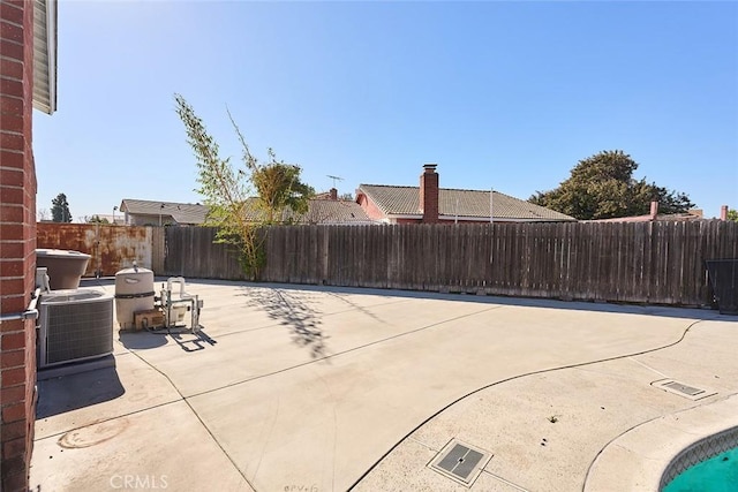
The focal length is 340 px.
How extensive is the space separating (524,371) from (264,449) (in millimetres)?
2732

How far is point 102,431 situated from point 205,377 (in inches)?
41.3

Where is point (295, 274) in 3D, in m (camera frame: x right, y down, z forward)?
(-2.50, 0.98, 11.45)

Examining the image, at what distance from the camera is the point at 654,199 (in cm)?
3166

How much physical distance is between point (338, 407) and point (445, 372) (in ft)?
4.30

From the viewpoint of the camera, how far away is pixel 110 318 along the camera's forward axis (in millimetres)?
3766

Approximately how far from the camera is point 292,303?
7695 mm

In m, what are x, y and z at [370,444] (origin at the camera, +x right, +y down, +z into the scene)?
(0.01, 1.37, 2.32)

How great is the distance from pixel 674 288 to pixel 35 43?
10.8 metres

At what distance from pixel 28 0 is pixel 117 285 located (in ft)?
14.2

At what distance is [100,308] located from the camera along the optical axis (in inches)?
143

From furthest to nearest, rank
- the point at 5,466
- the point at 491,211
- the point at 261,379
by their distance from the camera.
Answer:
the point at 491,211 → the point at 261,379 → the point at 5,466

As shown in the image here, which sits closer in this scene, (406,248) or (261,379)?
(261,379)

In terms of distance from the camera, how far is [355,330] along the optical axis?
5.31 meters

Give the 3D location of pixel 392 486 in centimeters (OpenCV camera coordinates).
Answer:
(13, 137, 191)

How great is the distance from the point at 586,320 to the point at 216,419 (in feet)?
20.1

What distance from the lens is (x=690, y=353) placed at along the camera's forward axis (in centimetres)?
430

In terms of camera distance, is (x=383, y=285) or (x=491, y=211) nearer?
(x=383, y=285)

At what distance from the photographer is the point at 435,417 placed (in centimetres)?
265

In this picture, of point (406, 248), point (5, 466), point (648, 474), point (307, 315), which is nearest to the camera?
point (5, 466)

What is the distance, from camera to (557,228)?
839 cm

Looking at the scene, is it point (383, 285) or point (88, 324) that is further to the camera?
point (383, 285)

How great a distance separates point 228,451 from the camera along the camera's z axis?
2.24m
